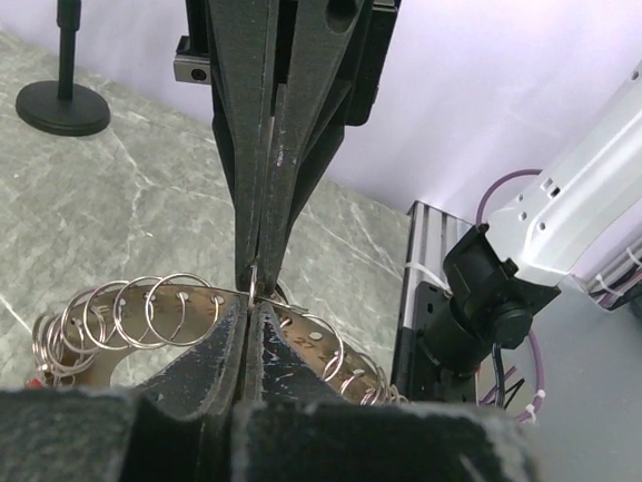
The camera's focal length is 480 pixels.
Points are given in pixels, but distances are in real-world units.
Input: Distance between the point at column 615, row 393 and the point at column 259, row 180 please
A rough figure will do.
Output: 61 centimetres.
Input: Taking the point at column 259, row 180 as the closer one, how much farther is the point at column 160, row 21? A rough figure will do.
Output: 53 centimetres.
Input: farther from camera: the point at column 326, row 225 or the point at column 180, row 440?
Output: The point at column 326, row 225.
